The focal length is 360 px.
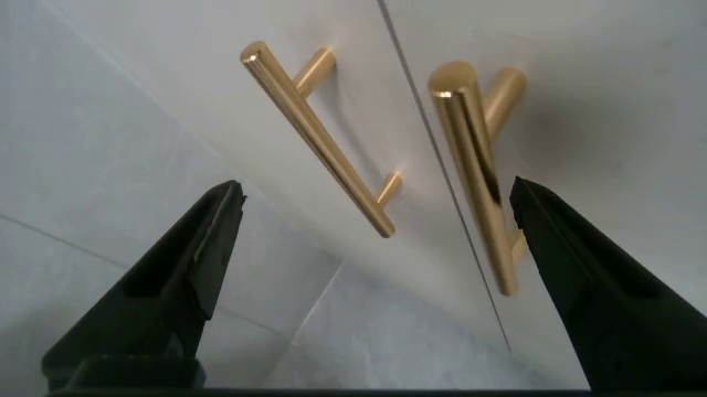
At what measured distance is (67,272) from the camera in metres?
0.497

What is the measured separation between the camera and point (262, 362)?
83.2 centimetres

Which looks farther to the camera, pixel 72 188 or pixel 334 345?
pixel 334 345

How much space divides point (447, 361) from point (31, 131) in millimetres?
750

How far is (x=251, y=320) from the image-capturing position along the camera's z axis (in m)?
0.757

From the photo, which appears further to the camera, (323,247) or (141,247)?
(323,247)

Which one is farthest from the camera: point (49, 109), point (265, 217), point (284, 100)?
point (265, 217)

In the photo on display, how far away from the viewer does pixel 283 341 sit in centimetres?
85.1

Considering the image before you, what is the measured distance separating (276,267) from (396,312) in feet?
0.917

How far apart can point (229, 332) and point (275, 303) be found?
4.30 inches

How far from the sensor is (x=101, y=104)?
1.510 feet

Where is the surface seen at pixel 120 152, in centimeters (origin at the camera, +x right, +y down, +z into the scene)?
(-31.6, -6.2, 49.4)

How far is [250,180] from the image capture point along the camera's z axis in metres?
0.630

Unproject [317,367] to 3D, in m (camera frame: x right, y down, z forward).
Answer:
(-0.078, 0.399, 0.843)

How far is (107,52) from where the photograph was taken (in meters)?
0.440

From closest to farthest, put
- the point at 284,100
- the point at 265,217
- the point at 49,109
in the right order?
the point at 284,100 < the point at 49,109 < the point at 265,217

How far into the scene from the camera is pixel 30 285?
1.551 ft

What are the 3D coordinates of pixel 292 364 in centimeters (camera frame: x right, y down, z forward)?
(-14.4, 40.8, 88.1)

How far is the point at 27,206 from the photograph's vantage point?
1.455 ft

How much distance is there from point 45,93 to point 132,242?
227 mm

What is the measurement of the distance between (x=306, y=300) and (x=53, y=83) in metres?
0.626

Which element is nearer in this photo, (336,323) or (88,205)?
(88,205)

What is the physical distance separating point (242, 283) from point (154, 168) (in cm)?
28.9
